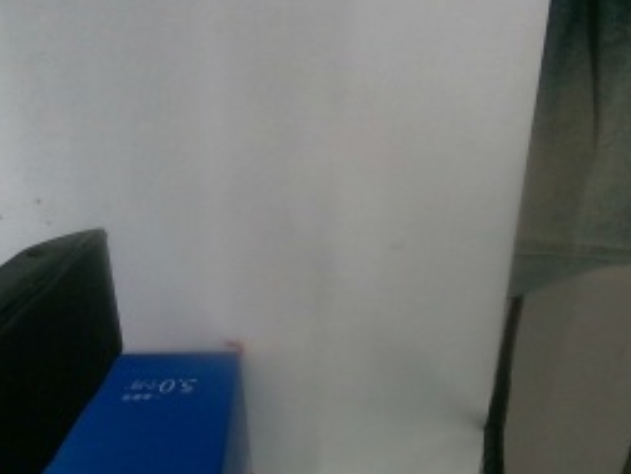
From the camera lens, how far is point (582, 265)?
405mm

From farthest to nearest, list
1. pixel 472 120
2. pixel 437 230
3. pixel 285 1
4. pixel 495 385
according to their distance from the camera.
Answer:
pixel 495 385 → pixel 437 230 → pixel 472 120 → pixel 285 1

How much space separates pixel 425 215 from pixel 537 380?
3.051ft

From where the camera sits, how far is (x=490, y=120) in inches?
9.79

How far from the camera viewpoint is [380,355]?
297mm

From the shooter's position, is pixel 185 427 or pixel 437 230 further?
pixel 437 230

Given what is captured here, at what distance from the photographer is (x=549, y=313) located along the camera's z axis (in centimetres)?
100.0

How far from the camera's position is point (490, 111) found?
0.811 ft

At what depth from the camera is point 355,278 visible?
0.278 meters

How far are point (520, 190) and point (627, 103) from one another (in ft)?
0.537

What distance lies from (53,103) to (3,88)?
21mm

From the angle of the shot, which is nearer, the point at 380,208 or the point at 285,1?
the point at 285,1

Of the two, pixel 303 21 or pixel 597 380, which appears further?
pixel 597 380

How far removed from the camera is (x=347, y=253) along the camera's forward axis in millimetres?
272

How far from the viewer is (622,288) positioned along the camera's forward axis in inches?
39.02

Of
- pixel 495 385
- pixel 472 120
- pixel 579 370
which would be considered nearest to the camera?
pixel 472 120

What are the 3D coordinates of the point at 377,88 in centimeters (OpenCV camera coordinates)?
(2.8, -6.6, 24.1)

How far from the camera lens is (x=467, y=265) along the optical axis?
277 mm

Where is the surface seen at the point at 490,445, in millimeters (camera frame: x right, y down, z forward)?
(104, 124, 321)

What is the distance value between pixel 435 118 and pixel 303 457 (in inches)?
8.27

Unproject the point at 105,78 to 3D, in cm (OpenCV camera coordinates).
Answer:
(-9.1, -6.9, 23.5)

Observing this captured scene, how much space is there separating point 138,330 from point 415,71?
189 millimetres

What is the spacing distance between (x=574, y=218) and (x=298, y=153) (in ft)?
0.772
